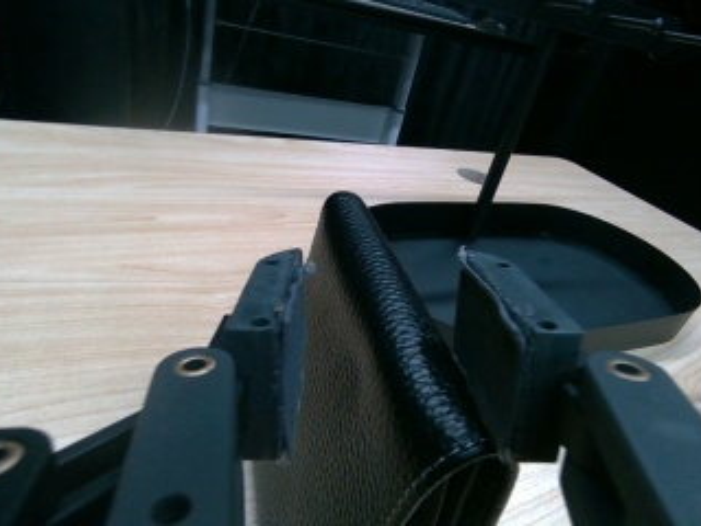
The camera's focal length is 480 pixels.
[request] Is pixel (x=618, y=191) at less than 20 in from the camera?
[reply] No
[request] Pixel (x=86, y=73) from the black pebbled-leather wallet at (x=386, y=373), distance? Answer in a sentence.
[reply] My estimate is 65.2 in.
[request] Along the viewing direction, how far away is the black pebbled-leather wallet at (x=386, y=373)? Tell me briefly.
[reply] Somewhere near 3.5 in.
[request] Distance from camera: which is greater, pixel (x=93, y=312) or pixel (x=86, y=73)? Answer in a sentence.
[reply] Pixel (x=86, y=73) lies farther out.
[request] From the camera, how far is pixel (x=493, y=351)? Tell me briefly.
[reply] Close to 3.2 in.
[request] I need to know which of pixel (x=610, y=64) and pixel (x=480, y=136) is farther from the camera. Tell me briefly.
[reply] Pixel (x=480, y=136), I'd say.
